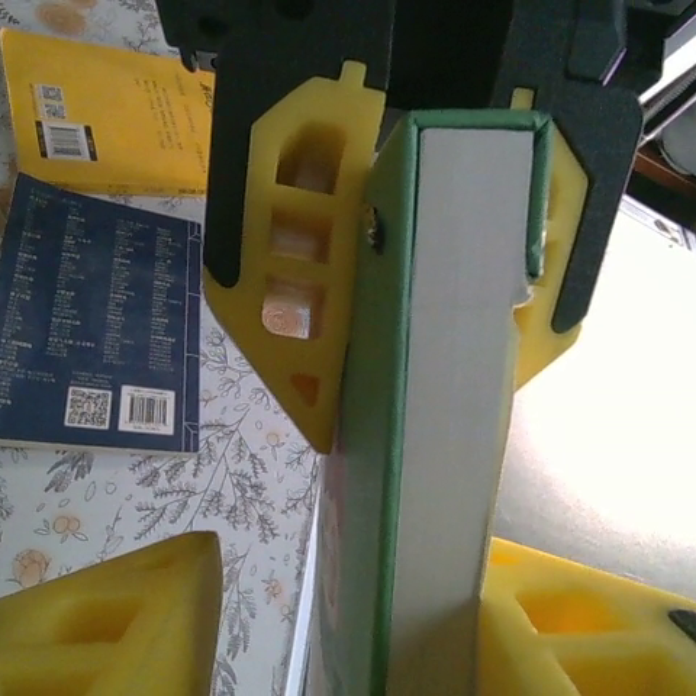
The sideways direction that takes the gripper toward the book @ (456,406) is right.
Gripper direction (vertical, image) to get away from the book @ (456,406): down.
